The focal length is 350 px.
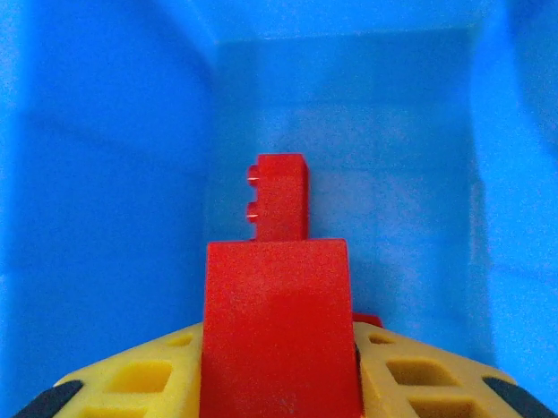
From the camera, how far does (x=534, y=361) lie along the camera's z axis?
4.35 inches

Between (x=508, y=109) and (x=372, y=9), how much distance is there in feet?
0.240

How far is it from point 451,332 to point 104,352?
142mm

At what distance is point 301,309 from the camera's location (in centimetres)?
7.4

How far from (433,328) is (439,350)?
0.097 metres

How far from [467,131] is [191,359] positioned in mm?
152

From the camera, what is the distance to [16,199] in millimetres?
77

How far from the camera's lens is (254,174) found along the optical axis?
0.489ft

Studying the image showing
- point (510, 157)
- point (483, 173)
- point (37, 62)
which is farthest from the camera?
point (483, 173)

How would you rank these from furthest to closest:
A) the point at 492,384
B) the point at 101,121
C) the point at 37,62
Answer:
the point at 101,121, the point at 37,62, the point at 492,384

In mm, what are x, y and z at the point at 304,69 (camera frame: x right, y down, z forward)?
(13, -70, 177)

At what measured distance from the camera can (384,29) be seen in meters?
0.168

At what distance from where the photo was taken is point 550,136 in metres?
0.104

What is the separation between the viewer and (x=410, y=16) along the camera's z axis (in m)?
0.159

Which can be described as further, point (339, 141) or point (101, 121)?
point (339, 141)

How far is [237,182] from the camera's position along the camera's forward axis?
179 millimetres

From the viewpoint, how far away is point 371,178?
0.168 meters

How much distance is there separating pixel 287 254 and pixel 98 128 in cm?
6.8

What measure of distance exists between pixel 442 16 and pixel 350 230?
10.5 cm

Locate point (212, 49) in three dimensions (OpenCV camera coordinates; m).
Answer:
(-0.034, -0.082, 0.180)

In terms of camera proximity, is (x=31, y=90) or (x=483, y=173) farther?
(x=483, y=173)

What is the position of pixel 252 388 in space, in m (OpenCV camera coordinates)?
(-0.005, 0.036, 0.071)

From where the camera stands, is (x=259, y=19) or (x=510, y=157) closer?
(x=510, y=157)
